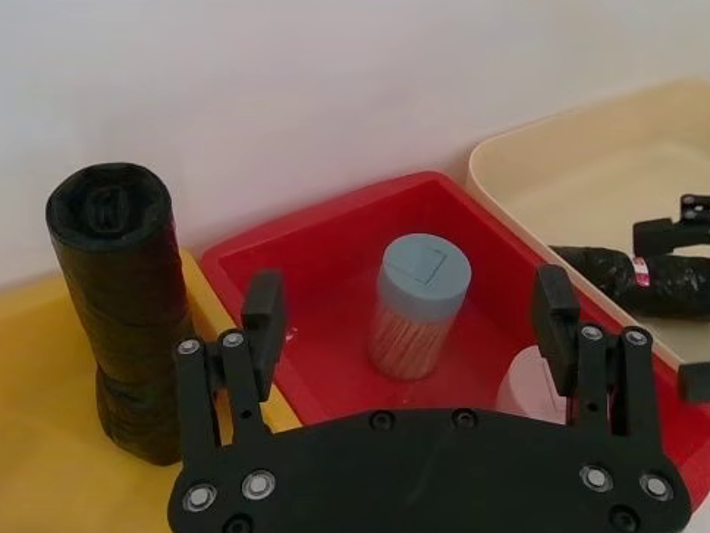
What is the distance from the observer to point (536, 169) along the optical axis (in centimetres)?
49.8

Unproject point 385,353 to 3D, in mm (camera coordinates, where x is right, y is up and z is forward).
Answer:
(19, -52, 356)

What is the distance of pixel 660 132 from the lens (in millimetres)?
597

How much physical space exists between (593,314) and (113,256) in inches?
10.20

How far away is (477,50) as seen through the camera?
1.227 feet

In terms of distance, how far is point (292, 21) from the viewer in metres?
0.282

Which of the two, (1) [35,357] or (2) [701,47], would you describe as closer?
(1) [35,357]

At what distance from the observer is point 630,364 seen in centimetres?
14.3

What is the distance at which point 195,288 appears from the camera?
0.313 metres

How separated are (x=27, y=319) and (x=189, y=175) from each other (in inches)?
4.07

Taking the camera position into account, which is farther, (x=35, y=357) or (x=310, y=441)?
(x=35, y=357)

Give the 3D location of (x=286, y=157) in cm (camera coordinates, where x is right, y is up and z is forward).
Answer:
(-3.9, 6.4, 33.8)

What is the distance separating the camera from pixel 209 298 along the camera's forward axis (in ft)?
1.017

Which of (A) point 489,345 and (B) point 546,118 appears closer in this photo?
(A) point 489,345

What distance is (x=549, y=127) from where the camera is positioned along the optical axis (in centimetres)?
47.5

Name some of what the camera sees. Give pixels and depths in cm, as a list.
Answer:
- garbage bag (122,306): 21.6 cm

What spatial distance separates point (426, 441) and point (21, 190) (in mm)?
229

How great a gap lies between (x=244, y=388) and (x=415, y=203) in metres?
0.281
